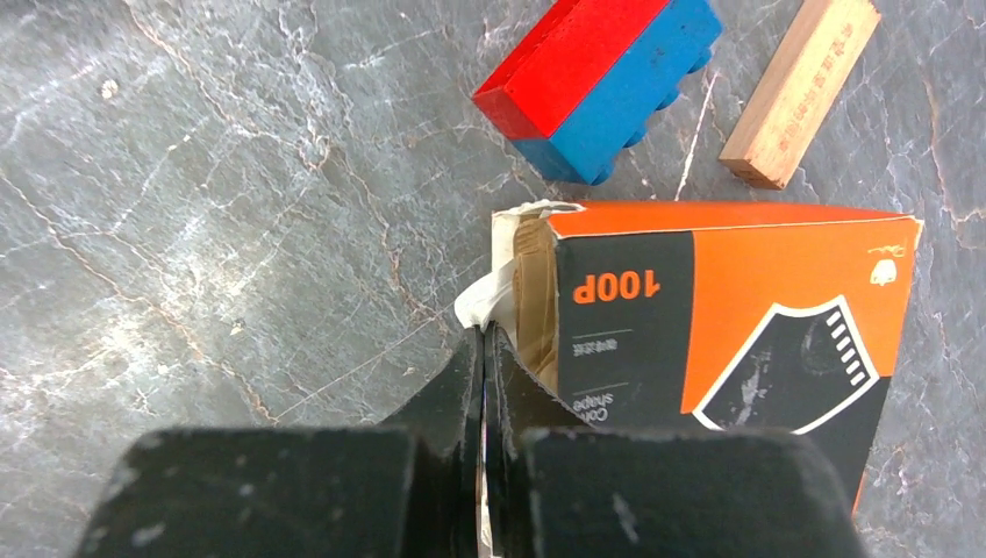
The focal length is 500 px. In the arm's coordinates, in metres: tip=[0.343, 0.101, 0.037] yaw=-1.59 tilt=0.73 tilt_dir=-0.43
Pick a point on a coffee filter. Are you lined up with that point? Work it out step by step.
Coffee filter: at (488, 297)
Where the gripper would land if it went straight down: (456, 308)
Gap right in the picture ≈ 0.001 m
Gap up in the picture ≈ 0.012 m
Picture right, in the arm's axes = (cos(yaw), sin(yaw)) = (cos(-1.59), sin(-1.59)) = (-0.019, -1.000)
Picture up, in the arm's axes = (-sin(yaw), cos(yaw)) = (1.000, -0.019)
Move = gap right × picture right + gap up × picture up = 0.001 × (-0.019, -1.000) + 0.012 × (1.000, -0.019) = (0.012, -0.001) m
Target = tip + move = (0.343, 0.101) + (0.012, -0.001) = (0.355, 0.100) m
Distance to move = √(0.012² + (-0.001)²) = 0.012 m
Lined up (within 0.02 m)? 0.012 < 0.02, so yes
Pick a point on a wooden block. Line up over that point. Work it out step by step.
Wooden block: at (800, 93)
Where the gripper would land if it went straight down: (456, 308)
Gap right in the picture ≈ 0.129 m
Gap up in the picture ≈ 0.076 m
Picture right, in the arm's axes = (cos(yaw), sin(yaw)) = (cos(-1.59), sin(-1.59)) = (-0.019, -1.000)
Picture up, in the arm's axes = (-sin(yaw), cos(yaw)) = (1.000, -0.019)
Move = gap right × picture right + gap up × picture up = 0.129 × (-0.019, -1.000) + 0.076 × (1.000, -0.019) = (0.074, -0.130) m
Target = tip + move = (0.343, 0.101) + (0.074, -0.130) = (0.417, -0.029) m
Distance to move = √(0.074² + (-0.130)²) = 0.150 m
Lined up before moving (within 0.02 m)? 0.150 ≥ 0.02, so no
